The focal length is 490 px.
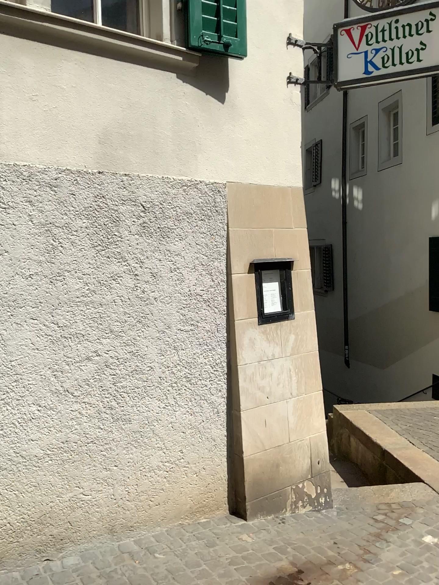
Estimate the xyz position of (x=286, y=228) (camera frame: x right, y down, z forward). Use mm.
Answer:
(465, -443, 3469)

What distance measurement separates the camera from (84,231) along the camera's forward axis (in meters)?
2.60

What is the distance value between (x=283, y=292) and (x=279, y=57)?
1636 millimetres

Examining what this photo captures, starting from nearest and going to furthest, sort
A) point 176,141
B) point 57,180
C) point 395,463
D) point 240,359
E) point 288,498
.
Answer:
point 57,180 < point 176,141 < point 240,359 < point 288,498 < point 395,463

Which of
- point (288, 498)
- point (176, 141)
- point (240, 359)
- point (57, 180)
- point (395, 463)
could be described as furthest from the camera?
point (395, 463)

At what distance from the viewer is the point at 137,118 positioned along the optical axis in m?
2.75

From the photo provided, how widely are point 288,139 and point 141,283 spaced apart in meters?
1.52

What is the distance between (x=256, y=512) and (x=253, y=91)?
9.28 feet

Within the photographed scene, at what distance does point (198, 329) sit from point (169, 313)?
246mm

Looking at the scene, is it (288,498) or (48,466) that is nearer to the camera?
(48,466)

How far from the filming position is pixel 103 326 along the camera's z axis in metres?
2.70

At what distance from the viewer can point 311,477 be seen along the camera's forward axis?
3.57 m

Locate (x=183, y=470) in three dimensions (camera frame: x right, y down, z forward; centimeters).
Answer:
(-24, 114, 308)

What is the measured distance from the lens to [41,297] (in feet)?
8.15

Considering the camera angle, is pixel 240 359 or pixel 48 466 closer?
pixel 48 466

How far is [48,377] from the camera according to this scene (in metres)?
2.53

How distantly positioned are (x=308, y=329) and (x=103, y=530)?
187 cm

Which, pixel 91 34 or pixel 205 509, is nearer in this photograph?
pixel 91 34

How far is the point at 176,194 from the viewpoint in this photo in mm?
2934

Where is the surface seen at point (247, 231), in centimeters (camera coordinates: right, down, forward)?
(18, -40, 326)

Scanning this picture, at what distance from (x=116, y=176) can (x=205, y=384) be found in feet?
4.60

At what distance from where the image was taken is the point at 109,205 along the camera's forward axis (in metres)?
2.68

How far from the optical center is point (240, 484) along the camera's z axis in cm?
322
